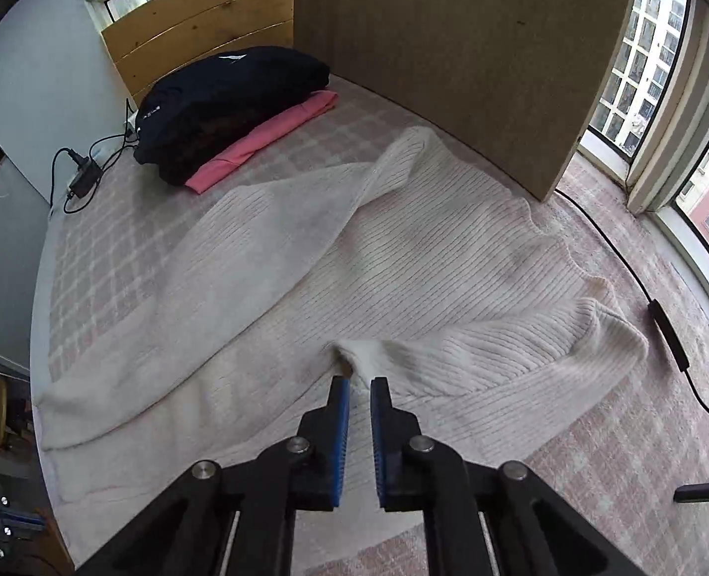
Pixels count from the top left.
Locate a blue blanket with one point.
This image doesn't seem to have a blue blanket in it.

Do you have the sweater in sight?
Yes.

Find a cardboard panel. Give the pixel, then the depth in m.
[457, 63], 0.25 m

